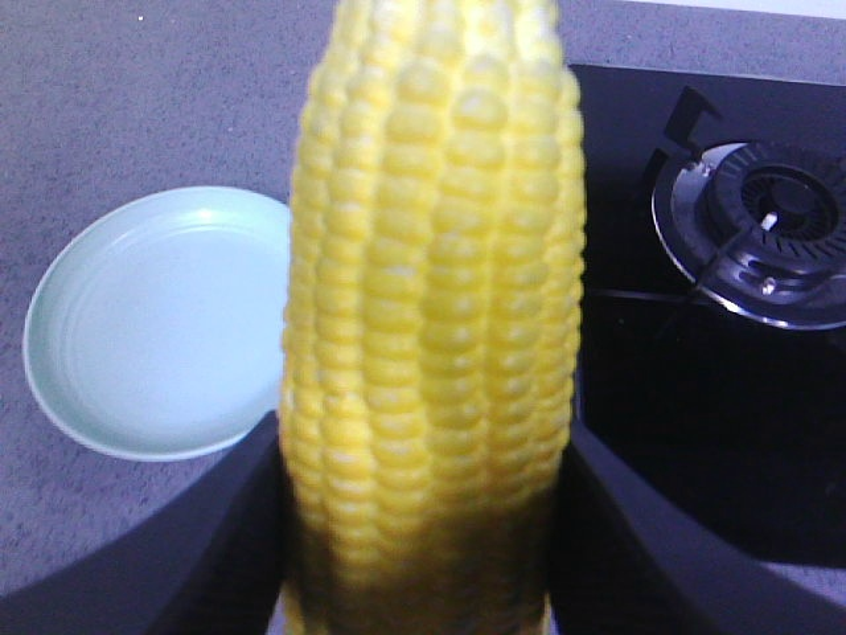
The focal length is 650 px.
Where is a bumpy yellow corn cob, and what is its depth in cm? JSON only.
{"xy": [430, 340], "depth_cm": 8.8}
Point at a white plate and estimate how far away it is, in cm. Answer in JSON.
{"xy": [153, 327], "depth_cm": 43.7}
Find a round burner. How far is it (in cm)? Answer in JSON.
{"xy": [750, 217], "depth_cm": 45.8}
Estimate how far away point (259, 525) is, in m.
0.090
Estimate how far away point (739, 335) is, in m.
0.444
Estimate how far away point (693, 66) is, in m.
0.592
